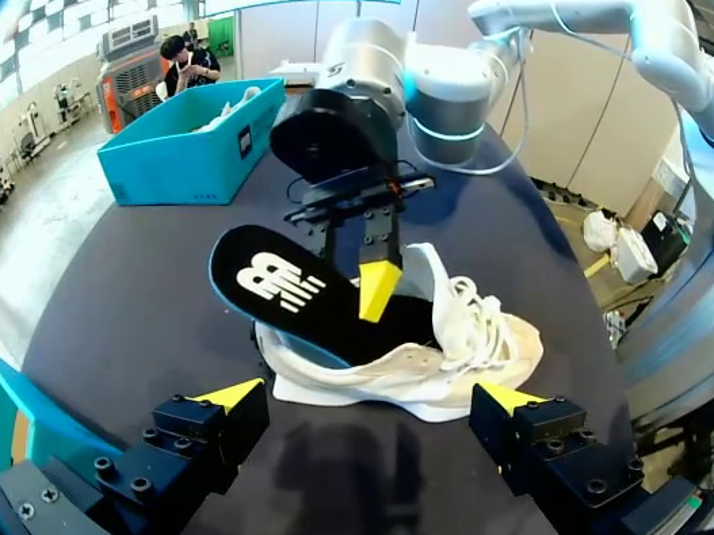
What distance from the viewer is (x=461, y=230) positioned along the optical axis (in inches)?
17.50

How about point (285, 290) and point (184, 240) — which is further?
point (184, 240)

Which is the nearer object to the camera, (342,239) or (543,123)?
(342,239)

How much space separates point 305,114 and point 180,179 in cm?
36.6

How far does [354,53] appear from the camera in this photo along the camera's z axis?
233 millimetres

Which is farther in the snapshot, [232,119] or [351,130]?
[232,119]

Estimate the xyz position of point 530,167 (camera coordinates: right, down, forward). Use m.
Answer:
(1.445, -0.861, 1.988)

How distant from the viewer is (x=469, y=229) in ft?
1.47

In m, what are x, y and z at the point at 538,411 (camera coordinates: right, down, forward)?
(0.056, 0.044, 0.067)

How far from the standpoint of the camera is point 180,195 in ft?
1.42

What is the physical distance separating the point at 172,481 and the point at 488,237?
48.7cm

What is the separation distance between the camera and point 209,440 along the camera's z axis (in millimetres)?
59

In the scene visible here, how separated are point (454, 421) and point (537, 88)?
2.28 meters

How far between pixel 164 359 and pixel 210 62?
2.44 metres

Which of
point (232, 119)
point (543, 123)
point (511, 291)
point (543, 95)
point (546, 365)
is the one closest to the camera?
point (546, 365)

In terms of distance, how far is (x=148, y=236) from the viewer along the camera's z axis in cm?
39.4

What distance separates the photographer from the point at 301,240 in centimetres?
40.5

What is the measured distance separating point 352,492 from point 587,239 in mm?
2394

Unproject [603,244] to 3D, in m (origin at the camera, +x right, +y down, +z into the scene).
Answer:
(1.913, -0.201, 1.616)

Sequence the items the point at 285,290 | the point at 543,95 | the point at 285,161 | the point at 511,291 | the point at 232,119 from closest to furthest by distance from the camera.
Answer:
the point at 285,290 → the point at 285,161 → the point at 511,291 → the point at 232,119 → the point at 543,95

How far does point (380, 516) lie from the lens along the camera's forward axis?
0.18m

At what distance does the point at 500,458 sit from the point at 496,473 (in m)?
0.22

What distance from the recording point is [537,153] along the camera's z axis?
1.88m
